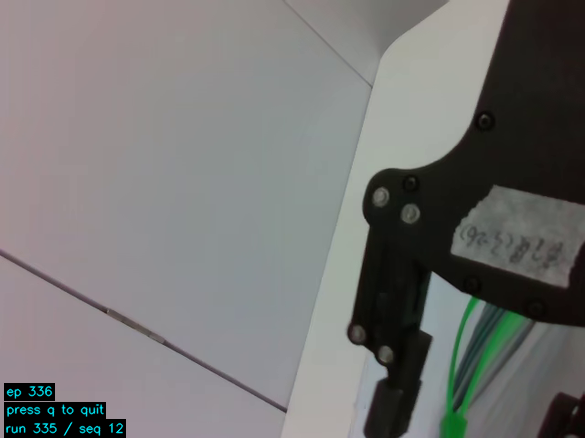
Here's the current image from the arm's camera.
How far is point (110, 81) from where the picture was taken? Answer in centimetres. About 45.5 centimeters
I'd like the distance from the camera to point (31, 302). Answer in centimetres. About 35.5 centimeters
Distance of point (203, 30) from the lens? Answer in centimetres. About 54.8 centimeters
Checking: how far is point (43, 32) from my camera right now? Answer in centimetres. About 43.1 centimeters
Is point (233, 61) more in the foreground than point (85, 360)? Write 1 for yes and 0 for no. 0
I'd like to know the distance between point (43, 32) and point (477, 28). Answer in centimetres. About 39.7 centimeters
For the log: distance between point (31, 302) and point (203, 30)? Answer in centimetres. About 31.7 centimeters
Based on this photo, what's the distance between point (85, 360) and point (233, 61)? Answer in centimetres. About 32.8 centimeters
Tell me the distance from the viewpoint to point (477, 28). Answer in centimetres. About 55.4 centimeters
